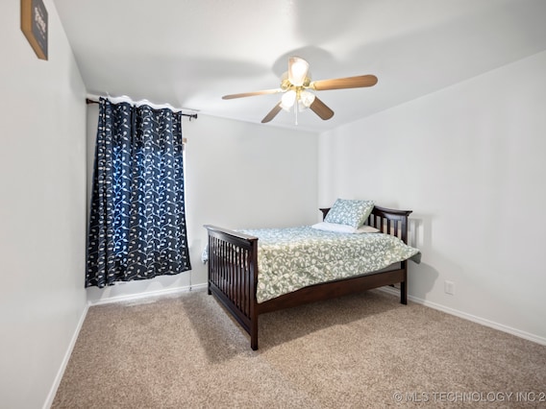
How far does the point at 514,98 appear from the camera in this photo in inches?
90.3

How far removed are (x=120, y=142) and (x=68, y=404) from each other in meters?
2.35

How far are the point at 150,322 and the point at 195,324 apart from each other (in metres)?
0.44

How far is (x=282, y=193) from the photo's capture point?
3.95 meters

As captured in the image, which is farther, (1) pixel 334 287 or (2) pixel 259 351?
(1) pixel 334 287

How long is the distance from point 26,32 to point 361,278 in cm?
294

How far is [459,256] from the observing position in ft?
8.56

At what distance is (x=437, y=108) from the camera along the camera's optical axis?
2786mm

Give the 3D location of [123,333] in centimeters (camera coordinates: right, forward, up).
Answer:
(-130, 208, -112)

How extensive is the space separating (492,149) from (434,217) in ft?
2.64

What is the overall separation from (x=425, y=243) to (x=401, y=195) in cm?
61

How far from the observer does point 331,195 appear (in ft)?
13.4

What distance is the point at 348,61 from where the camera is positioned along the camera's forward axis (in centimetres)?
215

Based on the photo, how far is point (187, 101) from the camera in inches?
114

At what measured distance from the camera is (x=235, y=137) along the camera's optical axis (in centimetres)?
352

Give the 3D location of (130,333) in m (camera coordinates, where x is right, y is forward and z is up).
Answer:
(-1.24, 2.08, -1.12)

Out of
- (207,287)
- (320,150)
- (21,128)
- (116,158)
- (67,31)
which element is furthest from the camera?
(320,150)

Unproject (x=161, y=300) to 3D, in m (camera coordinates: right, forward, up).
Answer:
(-1.30, 2.82, -1.11)

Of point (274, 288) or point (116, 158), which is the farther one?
point (116, 158)

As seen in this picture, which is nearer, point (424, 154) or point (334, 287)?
point (334, 287)

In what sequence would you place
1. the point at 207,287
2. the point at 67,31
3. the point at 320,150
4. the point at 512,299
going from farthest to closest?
the point at 320,150, the point at 207,287, the point at 512,299, the point at 67,31

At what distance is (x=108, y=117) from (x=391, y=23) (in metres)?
2.75

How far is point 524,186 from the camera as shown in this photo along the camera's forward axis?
223 centimetres
